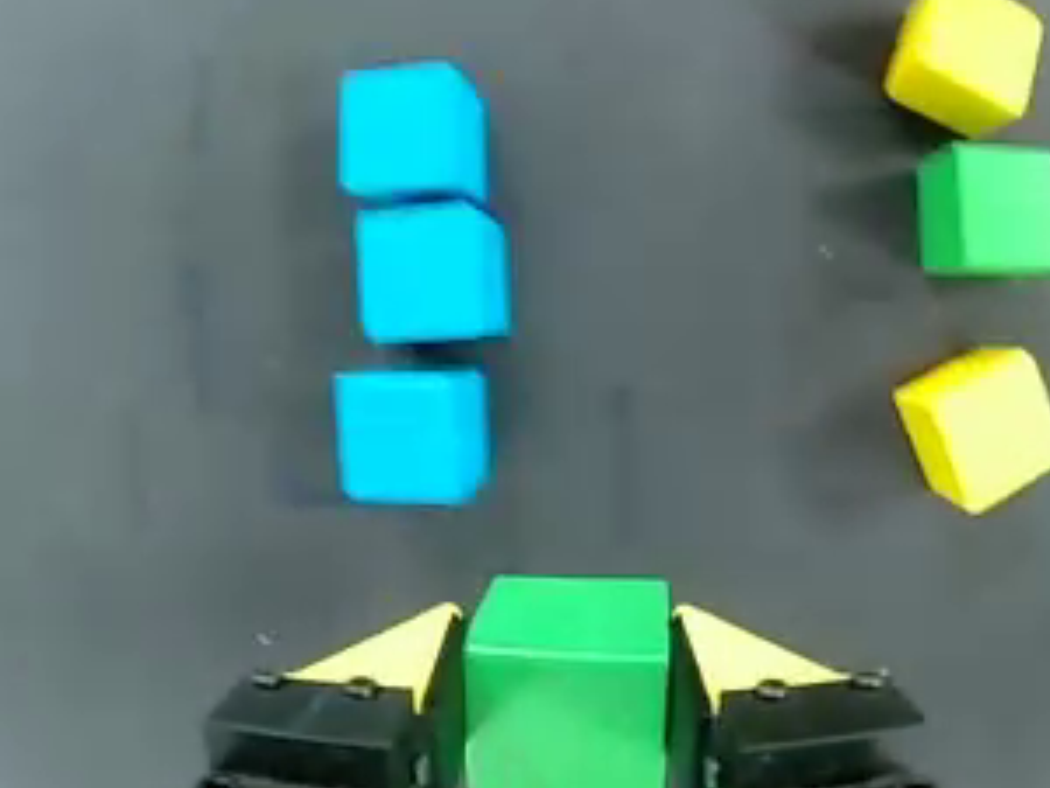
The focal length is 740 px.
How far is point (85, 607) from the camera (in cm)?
22.3
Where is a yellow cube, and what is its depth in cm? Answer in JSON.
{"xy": [978, 411], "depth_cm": 15.4}
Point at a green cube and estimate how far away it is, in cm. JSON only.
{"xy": [995, 208], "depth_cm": 15.3}
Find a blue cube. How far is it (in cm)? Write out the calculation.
Location: (411, 425)
Endpoints: (409, 374), (413, 504)
Apparent size = sqrt((413 - 409)^2 + (504 - 374)^2) = 130 px
True size ≈ 3.1 cm
Depth = focal length * true size / apparent size = 740 * 3.1 / 130 = 17.6 cm
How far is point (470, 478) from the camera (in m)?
0.181
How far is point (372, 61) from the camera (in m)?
0.203
